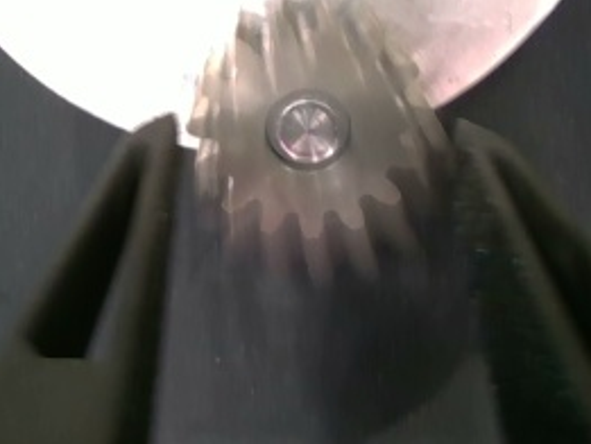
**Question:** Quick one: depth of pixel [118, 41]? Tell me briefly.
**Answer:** The camera is 148 mm from pixel [118, 41].

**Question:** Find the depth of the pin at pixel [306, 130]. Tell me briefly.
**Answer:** It's 112 mm away.

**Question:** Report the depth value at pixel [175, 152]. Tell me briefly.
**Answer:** The camera is 114 mm from pixel [175, 152].

